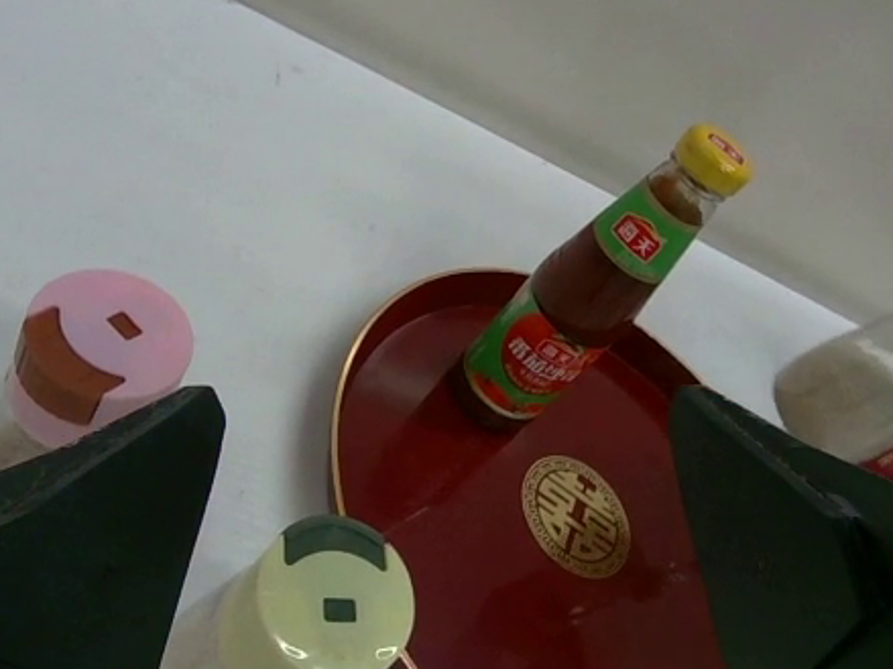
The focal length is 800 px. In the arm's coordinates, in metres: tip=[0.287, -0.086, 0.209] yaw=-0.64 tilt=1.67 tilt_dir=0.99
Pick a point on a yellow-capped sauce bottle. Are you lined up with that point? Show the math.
Yellow-capped sauce bottle: at (584, 295)
Going straight down, the gripper lands at: (263, 600)
Gap right in the picture ≈ 0.117 m
Gap up in the picture ≈ 0.172 m
Picture right, in the arm's axes = (cos(yaw), sin(yaw)) = (cos(-0.64), sin(-0.64)) = (0.802, -0.597)
Picture up, in the arm's axes = (-sin(yaw), cos(yaw)) = (0.597, 0.802)
Move = gap right × picture right + gap up × picture up = 0.117 × (0.802, -0.597) + 0.172 × (0.597, 0.802) = (0.197, 0.068) m
Goal = tip + move = (0.287, -0.086) + (0.197, 0.068) = (0.484, -0.018) m
Length of the move = √(0.197² + 0.068²) = 0.208 m
Lined up (within 0.02 m)? 0.208 ≥ 0.02, so no
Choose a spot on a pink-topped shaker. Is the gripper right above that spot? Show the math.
Pink-topped shaker: at (104, 344)
Going straight down, the gripper lands at: (263, 600)
Gap right in the picture ≈ -0.060 m
Gap up in the picture ≈ 0.060 m
Picture right, in the arm's axes = (cos(yaw), sin(yaw)) = (cos(-0.64), sin(-0.64)) = (0.802, -0.597)
Picture up, in the arm's axes = (-sin(yaw), cos(yaw)) = (0.597, 0.802)
Move = gap right × picture right + gap up × picture up = -0.060 × (0.802, -0.597) + 0.060 × (0.597, 0.802) = (-0.012, 0.084) m
Goal = tip + move = (0.287, -0.086) + (-0.012, 0.084) = (0.275, -0.002) m
Length of the move = √((-0.012)² + 0.084²) = 0.085 m
Lined up (within 0.02 m)? 0.085 ≥ 0.02, so no
